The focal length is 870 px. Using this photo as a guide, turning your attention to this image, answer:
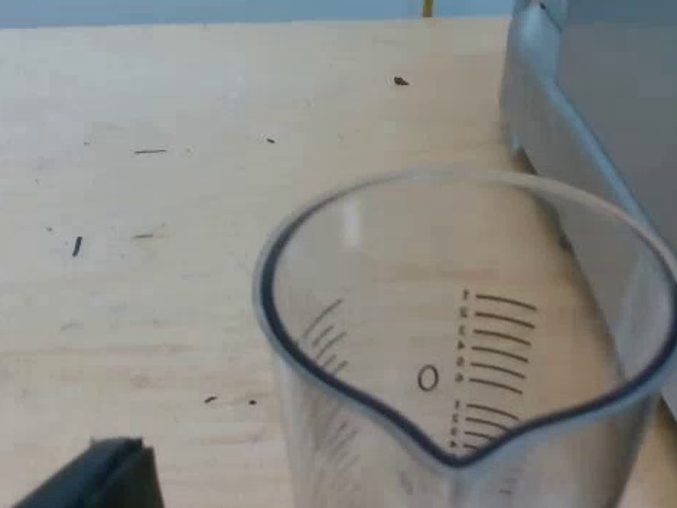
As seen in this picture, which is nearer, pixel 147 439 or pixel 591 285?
pixel 591 285

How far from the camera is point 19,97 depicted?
411 mm

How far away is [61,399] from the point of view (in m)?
0.25

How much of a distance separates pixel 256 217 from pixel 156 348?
7.7 cm

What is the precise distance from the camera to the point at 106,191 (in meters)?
0.34

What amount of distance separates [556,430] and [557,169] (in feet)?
0.70

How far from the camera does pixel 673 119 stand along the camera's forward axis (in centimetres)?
21.7

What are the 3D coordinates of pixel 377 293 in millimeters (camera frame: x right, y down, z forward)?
(6, 6, 131)

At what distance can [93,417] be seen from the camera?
0.807ft

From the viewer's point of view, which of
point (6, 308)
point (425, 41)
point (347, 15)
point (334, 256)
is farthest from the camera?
point (347, 15)

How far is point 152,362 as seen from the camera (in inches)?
10.40

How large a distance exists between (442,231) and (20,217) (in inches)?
9.41

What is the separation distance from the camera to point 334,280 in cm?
12.4

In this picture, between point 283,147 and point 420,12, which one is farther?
point 420,12

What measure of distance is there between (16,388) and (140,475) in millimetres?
157

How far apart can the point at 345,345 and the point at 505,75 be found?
0.809ft

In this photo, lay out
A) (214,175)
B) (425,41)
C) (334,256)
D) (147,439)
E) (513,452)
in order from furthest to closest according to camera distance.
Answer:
(425,41)
(214,175)
(147,439)
(334,256)
(513,452)

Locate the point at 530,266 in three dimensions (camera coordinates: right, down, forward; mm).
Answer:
(29, 2, 129)

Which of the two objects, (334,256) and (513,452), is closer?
(513,452)

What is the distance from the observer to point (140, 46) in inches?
18.06

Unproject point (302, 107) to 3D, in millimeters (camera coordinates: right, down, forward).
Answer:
(-16, -66, 402)

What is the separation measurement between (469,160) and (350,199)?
0.25 metres

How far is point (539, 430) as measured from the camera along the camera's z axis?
0.295 feet
